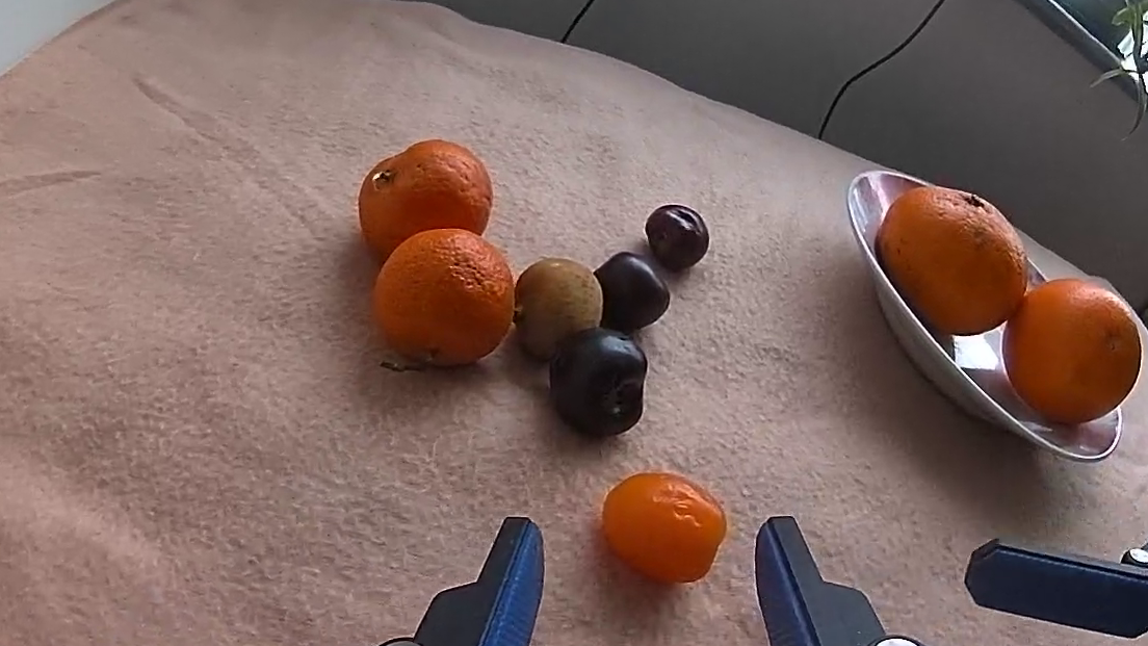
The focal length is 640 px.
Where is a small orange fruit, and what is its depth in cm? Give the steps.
Position in the image: (662, 525)
Edge pixels: (606, 493), (716, 557)
Size in the image = sqrt((716 - 606)^2 + (557 - 493)^2) = 127 px
Real size: about 2.9 cm
Depth = focal length * real size / size in the image = 640 * 2.9 / 127 = 14.6 cm
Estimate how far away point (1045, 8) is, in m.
0.44
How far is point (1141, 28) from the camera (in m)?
0.39
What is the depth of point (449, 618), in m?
0.09
